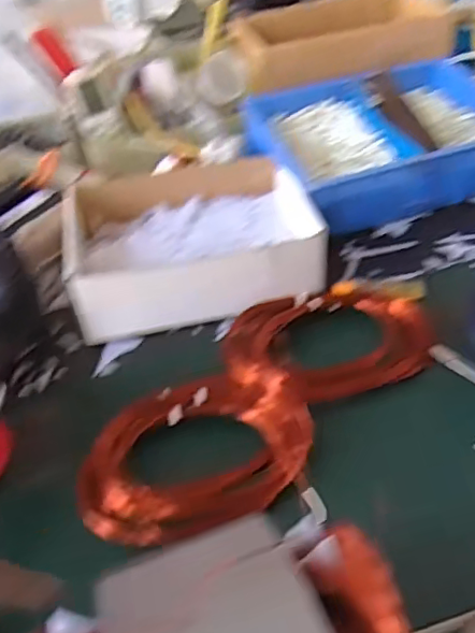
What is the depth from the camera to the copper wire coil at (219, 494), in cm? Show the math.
Opposite edges: (77, 500), (311, 413)
Real size parallel to the image plane ≈ 20.0 cm
Size in pixels = √((311 − 77)² + (500 − 413)²) = 250 px
Focal length ≈ 620 px
Depth = focal length × real size ÷ size in pixels = 620 × 20.0 ÷ 250 = 49.6 cm
